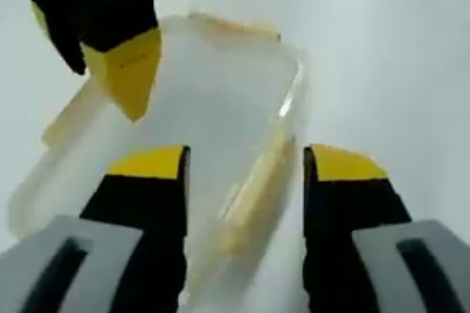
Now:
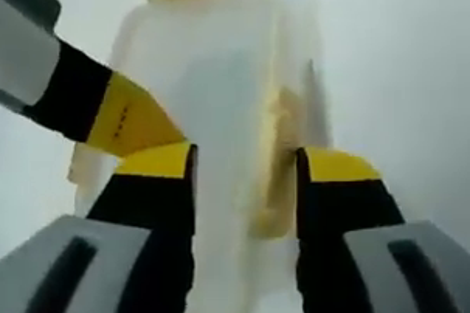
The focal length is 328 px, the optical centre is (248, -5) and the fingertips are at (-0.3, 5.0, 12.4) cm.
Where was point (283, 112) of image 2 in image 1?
[281, 160]
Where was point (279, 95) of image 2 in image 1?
[284, 144]
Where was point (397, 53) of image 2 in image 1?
[373, 147]
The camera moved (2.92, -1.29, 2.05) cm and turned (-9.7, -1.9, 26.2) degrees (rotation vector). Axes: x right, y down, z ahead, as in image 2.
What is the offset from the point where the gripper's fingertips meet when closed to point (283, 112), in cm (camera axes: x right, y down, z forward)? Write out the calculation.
In image 1: (281, 160)
Lens distortion: too large to triangulate
Estimated depth ≈ 13.0 cm
Right of the camera ≈ 1.4 cm
Down from the camera ≈ 4.9 cm
From the fingertips = (right, down, depth) − fingertips = (1.4, 4.9, 13.0) − (-0.3, 5.0, 12.4) = (1.7, -0.1, 0.6) cm
Is that point where the fingertips would close? maybe
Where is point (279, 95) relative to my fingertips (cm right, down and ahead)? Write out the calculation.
In image 1: (284, 144)
Lens distortion: too large to triangulate
Estimated depth ≈ 13.4 cm
Right of the camera = (x − centre x) × depth ÷ focal length = (279 − 248) × 13.4 ÷ 328 = 1.3 cm
Down from the camera = (y − centre y) × depth ÷ focal length = (95 − (-5)) × 13.4 ÷ 328 = 4.1 cm
From the fingertips = (right, down, depth) − fingertips = (1.3, 4.1, 13.4) − (-0.3, 5.0, 12.4) = (1.6, -0.9, 1.0) cm
Is that point where the fingertips would close? maybe
